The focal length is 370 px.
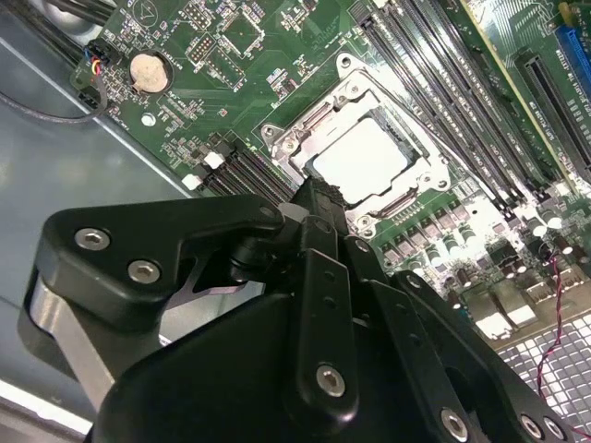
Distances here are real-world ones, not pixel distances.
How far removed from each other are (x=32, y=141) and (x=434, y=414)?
245mm

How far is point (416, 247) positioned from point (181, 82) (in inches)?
7.14

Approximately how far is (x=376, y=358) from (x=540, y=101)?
0.18m

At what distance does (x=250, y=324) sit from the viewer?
3.08 inches

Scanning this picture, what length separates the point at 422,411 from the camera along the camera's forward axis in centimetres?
6.7

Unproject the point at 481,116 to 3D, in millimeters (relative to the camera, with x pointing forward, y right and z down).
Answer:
(199, 103, -56)

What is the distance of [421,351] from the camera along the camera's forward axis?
3.26 inches

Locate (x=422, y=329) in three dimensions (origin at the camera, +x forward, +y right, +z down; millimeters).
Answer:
(92, 32, 28)

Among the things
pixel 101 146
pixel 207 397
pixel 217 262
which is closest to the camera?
pixel 207 397

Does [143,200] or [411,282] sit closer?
[411,282]

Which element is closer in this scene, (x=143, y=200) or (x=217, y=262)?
(x=217, y=262)

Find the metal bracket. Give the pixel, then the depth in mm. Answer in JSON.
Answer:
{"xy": [277, 138], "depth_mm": 211}

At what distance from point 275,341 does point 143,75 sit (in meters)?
0.17

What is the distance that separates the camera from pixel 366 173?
0.21m

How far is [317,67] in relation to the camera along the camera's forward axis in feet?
0.63

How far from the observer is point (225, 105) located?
0.20 metres

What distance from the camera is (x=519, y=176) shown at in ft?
0.70

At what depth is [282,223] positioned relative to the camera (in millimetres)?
117
